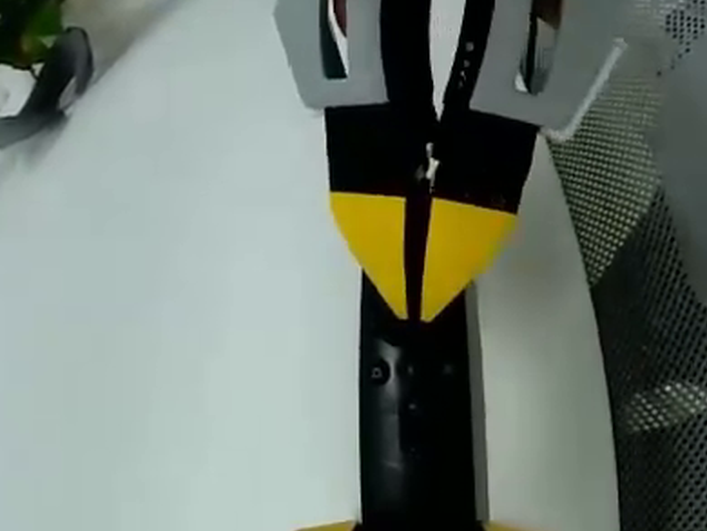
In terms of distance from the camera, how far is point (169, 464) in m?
0.139

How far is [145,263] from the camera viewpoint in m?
0.191

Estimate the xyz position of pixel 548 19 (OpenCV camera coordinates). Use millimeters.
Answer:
(35, -52, 58)

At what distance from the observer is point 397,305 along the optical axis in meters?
0.111

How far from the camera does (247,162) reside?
0.677 feet

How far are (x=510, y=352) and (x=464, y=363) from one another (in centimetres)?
2.5

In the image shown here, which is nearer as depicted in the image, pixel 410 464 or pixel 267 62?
pixel 410 464

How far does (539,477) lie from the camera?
110 mm

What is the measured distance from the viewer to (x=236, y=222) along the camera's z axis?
0.615 feet

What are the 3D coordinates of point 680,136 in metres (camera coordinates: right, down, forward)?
(0.164, -0.080, 0.140)

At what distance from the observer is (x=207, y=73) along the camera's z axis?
0.272 meters

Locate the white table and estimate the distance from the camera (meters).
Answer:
(133,414), 0.154 meters

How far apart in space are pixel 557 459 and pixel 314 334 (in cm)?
10.6

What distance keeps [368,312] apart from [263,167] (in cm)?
11.2

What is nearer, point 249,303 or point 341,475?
point 341,475

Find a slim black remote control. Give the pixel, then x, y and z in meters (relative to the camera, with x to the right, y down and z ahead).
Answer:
[417, 464], at (0.019, 0.061, 0.106)

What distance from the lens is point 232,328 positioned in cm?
16.1

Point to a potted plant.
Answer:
(6, 6)

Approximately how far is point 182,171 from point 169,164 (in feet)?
0.058

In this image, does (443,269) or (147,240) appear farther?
(147,240)
